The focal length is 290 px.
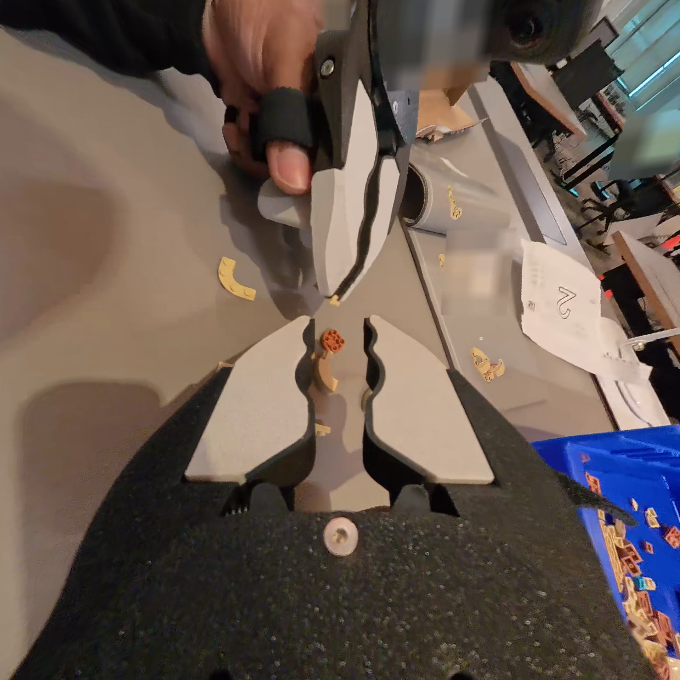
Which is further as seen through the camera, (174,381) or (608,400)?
(608,400)

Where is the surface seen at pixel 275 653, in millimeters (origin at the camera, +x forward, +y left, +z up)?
(38, 9, -42)

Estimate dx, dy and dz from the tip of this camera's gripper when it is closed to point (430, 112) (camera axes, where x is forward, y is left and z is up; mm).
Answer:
(277, -134, 326)

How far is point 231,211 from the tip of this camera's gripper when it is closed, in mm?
120

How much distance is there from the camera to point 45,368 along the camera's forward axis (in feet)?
0.40

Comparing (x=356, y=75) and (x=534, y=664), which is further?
(x=356, y=75)

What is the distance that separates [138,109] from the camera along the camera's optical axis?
7.51 inches

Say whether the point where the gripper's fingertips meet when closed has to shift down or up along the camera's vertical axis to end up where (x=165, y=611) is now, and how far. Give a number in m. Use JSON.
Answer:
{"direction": "down", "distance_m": 0.049}

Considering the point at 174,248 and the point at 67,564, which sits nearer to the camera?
the point at 67,564

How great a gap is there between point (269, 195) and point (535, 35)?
13.9 centimetres

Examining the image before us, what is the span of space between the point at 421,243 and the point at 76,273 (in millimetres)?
261

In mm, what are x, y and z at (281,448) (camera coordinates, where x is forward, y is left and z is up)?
(68, 14, -26)

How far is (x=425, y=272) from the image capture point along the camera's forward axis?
266mm

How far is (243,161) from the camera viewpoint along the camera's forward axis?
0.19m

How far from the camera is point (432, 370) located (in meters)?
0.09

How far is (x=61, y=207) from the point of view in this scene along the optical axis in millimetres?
147

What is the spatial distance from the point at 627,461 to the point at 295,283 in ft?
0.96

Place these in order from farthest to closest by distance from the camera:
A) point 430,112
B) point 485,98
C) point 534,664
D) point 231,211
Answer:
point 485,98
point 430,112
point 231,211
point 534,664

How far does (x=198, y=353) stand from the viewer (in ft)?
0.50

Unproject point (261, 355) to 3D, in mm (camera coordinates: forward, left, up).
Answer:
(100, 27, -5)

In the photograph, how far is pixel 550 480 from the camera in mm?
63

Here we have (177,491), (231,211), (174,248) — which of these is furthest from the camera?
(231,211)

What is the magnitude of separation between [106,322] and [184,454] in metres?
0.11

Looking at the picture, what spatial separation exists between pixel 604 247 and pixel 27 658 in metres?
5.24

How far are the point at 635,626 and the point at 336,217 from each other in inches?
14.17

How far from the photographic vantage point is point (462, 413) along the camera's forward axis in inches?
3.11

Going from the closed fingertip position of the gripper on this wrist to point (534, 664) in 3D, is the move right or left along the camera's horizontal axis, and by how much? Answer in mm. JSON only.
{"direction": "right", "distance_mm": 26}
